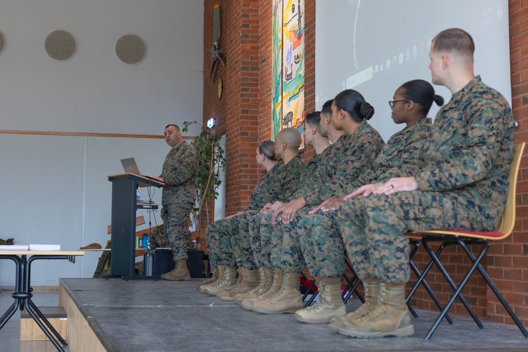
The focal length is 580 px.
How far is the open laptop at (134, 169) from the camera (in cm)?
589.1
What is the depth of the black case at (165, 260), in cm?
603.5
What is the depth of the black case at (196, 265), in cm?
623.0
